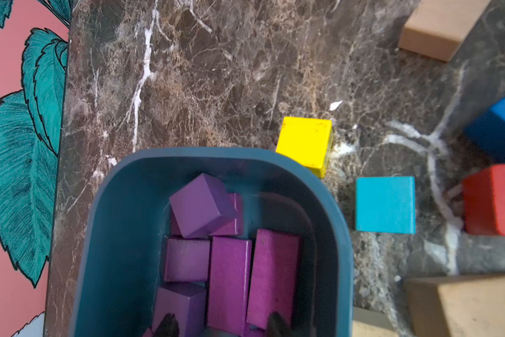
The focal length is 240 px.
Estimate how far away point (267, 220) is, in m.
0.181
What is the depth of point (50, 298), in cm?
28.3
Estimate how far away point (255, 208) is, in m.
0.186
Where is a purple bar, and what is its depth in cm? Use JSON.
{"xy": [230, 258], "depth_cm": 17.4}
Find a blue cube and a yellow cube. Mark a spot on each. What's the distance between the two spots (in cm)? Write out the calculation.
Blue cube: pixel (384, 195), depth ≈ 13.9 cm
Yellow cube: pixel (305, 139), depth ≈ 14.8 cm
Difference in the image plane ≈ 5.3 cm
Depth difference = 14.8 - 13.9 = 0.9 cm
Total distance = sqrt(difference in the image plane^2 + depth difference^2) = sqrt(5.3^2 + 0.9^2) = 5.4 cm
